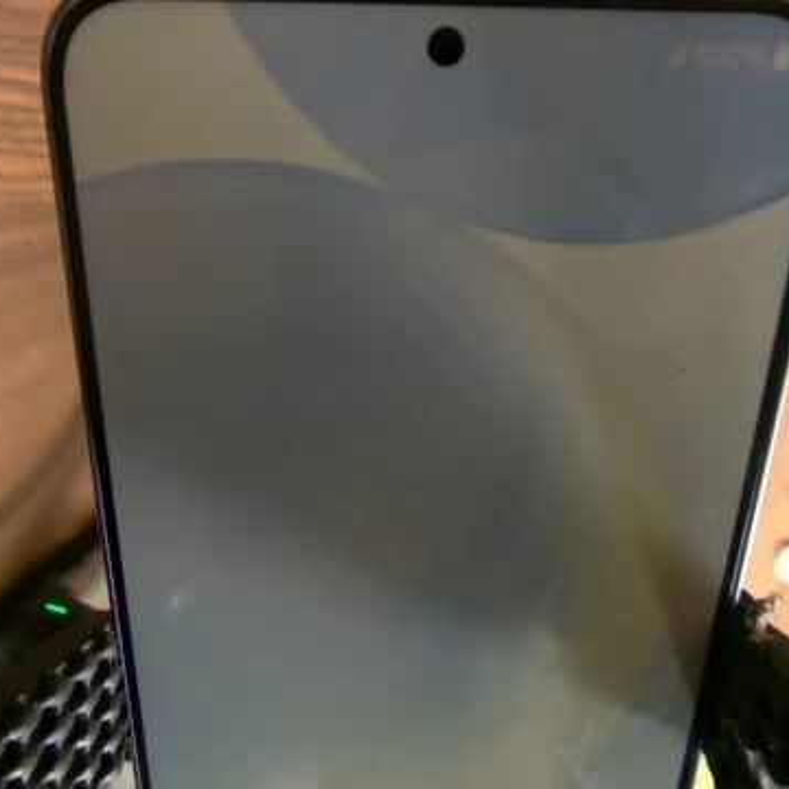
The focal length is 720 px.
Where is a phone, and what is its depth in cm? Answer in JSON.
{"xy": [439, 215], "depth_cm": 7.3}
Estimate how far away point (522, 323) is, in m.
0.076
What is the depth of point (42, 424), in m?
0.421
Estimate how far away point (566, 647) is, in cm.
9.0
